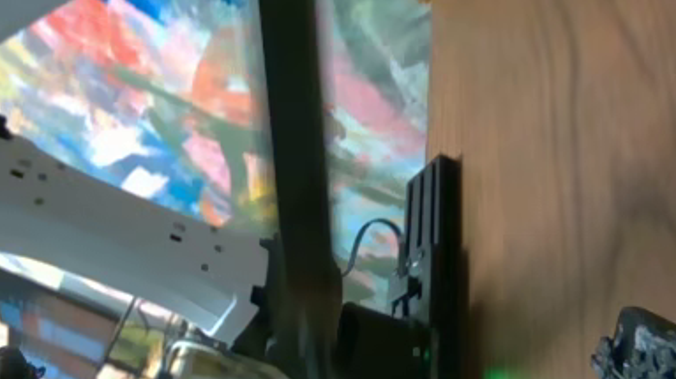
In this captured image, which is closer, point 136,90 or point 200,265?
point 200,265

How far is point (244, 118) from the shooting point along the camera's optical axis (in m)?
1.106

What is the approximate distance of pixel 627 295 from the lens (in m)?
0.328

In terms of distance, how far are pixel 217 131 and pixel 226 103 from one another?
0.090 meters

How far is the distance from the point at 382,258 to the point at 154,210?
0.922 m

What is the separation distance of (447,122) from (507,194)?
0.562 feet

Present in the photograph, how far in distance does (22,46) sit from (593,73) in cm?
100.0

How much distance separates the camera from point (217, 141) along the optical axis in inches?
46.05

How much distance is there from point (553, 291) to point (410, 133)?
0.714 meters

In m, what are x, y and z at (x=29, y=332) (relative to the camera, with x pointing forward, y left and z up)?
(1.815, 1.006, -0.465)

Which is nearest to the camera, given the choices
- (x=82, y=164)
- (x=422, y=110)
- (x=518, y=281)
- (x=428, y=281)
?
(x=518, y=281)

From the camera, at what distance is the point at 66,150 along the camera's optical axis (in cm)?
124.4

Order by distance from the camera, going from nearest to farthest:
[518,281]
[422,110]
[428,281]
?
[518,281]
[428,281]
[422,110]

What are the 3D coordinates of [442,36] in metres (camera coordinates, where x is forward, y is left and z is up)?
(0.724, -0.130, 0.194)

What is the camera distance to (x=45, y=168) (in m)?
0.345

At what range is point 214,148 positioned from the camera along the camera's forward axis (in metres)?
1.191

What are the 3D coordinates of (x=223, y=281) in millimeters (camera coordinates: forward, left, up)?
(368, 74, -59)

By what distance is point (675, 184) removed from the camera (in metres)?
0.326

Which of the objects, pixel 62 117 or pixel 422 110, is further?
pixel 62 117

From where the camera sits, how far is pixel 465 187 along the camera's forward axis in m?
0.535

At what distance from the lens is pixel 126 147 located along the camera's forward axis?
1.214 m

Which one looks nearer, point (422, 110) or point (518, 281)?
point (518, 281)

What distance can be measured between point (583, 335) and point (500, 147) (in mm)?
201
